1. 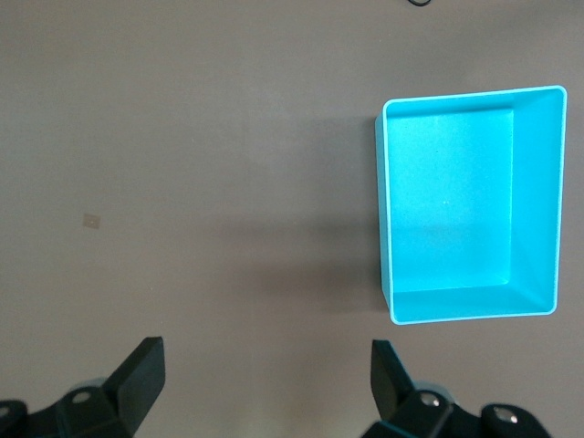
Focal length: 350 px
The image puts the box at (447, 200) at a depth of 595 millimeters.
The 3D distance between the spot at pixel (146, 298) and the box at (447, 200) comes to 547 millimeters.
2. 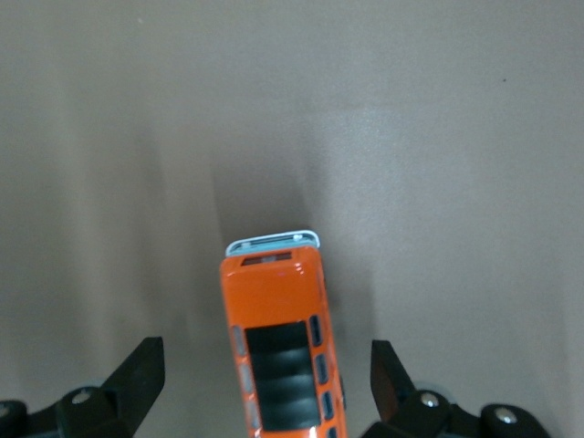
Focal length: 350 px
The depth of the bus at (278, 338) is 148 millimeters.
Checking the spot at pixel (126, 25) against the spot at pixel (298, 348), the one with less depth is the spot at pixel (298, 348).
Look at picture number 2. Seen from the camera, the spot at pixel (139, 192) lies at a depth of 186 millimeters.
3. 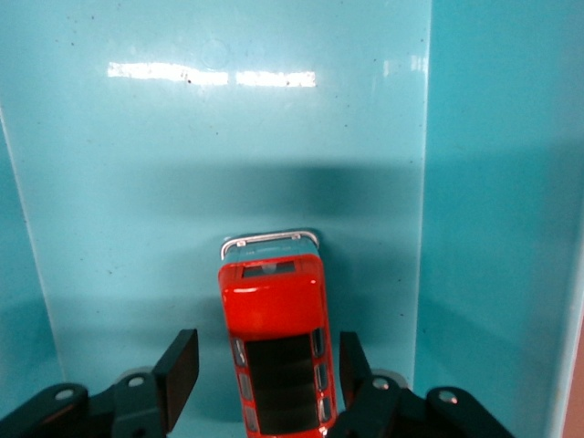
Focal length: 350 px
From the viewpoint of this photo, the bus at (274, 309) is 159 millimeters away.
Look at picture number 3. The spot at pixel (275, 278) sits 158 millimeters from the camera.
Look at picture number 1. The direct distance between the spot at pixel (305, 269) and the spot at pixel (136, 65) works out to 433 millimeters.
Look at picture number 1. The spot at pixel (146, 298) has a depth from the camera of 620 millimeters.
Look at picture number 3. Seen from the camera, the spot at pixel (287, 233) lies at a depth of 198 millimeters.
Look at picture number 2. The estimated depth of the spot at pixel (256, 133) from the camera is 182 millimeters.
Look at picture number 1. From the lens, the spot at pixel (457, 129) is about 578 millimeters away.
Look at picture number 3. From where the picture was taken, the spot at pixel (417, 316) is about 215 millimeters away.
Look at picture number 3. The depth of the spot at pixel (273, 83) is 181 millimeters.
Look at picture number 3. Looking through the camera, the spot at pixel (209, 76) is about 179 millimeters away.
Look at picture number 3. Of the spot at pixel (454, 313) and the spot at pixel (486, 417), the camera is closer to the spot at pixel (486, 417).
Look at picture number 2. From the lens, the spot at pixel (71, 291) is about 192 millimeters away.
